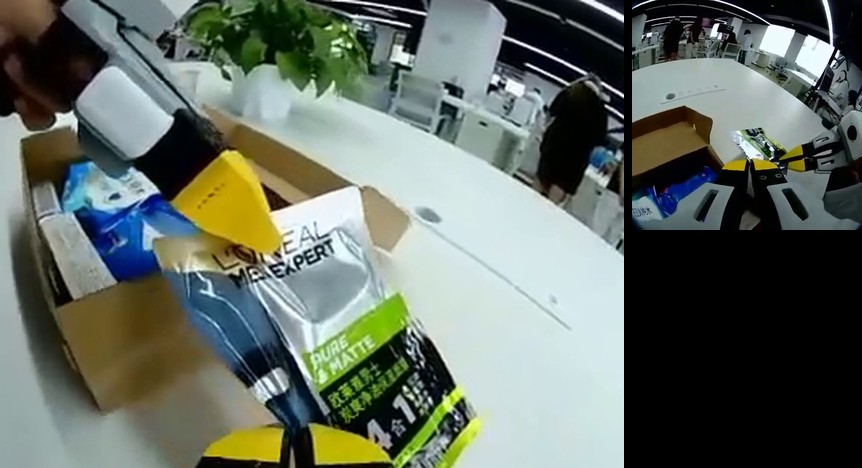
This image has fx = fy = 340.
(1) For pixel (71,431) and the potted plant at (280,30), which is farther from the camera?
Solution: the potted plant at (280,30)
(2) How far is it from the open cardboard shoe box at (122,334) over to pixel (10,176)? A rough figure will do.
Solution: 43 centimeters
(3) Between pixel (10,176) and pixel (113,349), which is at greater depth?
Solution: pixel (10,176)
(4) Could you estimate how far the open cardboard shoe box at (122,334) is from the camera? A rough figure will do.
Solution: 14 centimeters
